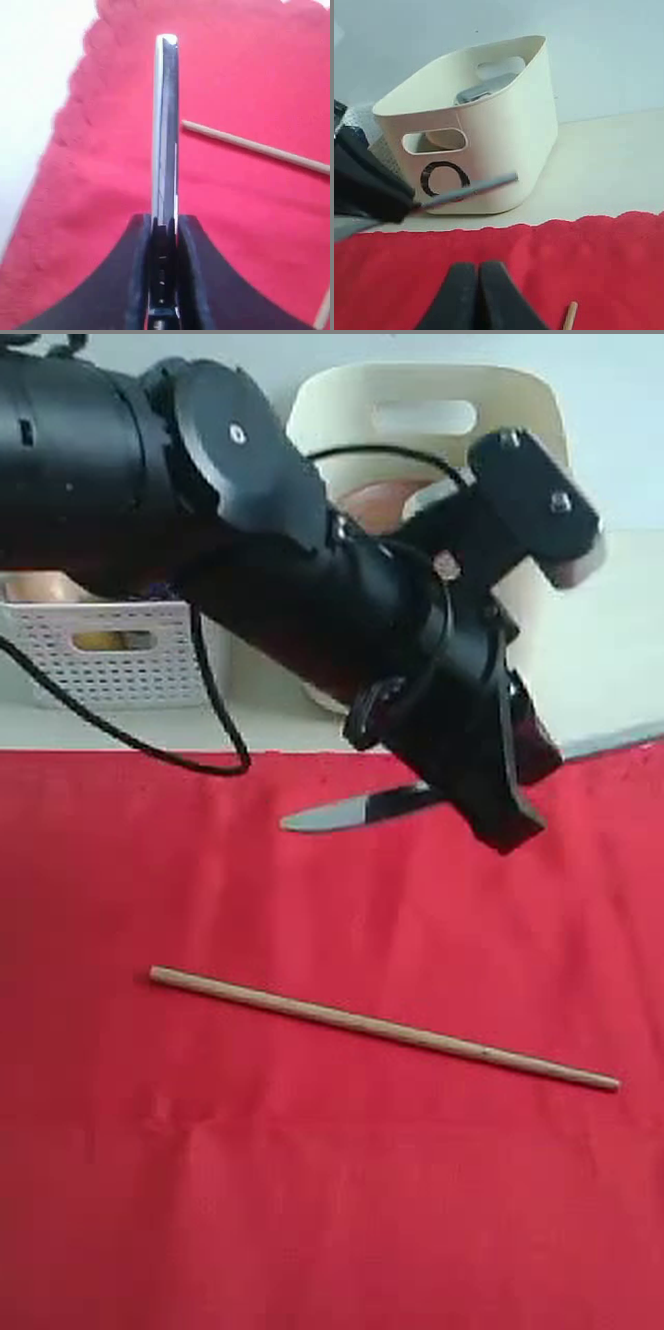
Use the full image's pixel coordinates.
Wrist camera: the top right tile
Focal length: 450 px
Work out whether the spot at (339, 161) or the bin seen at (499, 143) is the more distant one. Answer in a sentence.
As for the spot at (339, 161) and the bin seen at (499, 143), the farther away is the bin seen at (499, 143).
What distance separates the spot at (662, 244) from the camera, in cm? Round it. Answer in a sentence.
From the viewpoint of this photo, the spot at (662, 244) is 41 centimetres away.
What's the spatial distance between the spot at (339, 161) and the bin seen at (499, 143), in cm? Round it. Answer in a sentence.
The 3D distance between the spot at (339, 161) and the bin seen at (499, 143) comes to 23 centimetres.
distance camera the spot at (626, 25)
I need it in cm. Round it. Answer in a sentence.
In camera coordinates, the spot at (626, 25) has a depth of 62 centimetres.
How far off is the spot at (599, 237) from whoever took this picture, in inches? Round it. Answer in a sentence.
The distance between the lens and the spot at (599, 237) is 17 inches.
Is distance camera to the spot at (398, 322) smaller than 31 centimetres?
no
